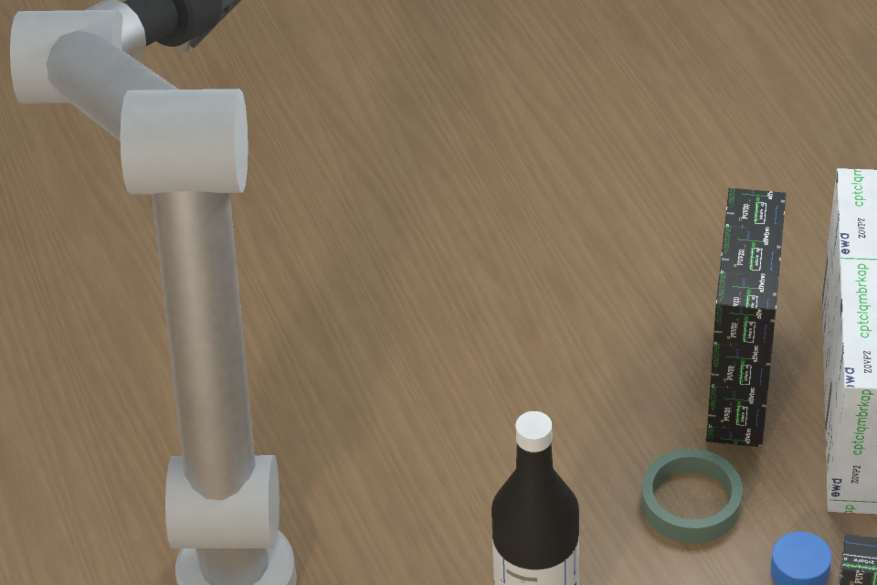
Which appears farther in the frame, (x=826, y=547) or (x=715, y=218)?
(x=715, y=218)

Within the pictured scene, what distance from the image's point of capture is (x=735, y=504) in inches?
86.79

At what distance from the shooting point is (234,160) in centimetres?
185.7

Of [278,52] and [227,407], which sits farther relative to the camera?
[278,52]

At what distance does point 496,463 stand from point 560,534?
302 mm

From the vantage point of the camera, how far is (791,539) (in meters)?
2.170

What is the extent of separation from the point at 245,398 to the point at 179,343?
0.285 ft

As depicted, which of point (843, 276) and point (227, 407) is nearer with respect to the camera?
point (227, 407)

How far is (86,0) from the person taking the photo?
2785 mm

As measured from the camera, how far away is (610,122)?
2.604 meters

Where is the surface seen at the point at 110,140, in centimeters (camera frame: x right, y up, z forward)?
(-37.1, 17.2, 261.7)

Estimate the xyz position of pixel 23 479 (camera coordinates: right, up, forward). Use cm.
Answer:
(-41.0, -18.5, 229.0)

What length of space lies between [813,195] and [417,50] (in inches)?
19.76

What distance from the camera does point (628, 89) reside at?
2.640 metres

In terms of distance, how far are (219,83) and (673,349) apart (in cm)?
65.2

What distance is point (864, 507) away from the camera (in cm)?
221.3

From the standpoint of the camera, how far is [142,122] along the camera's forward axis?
1.859 m
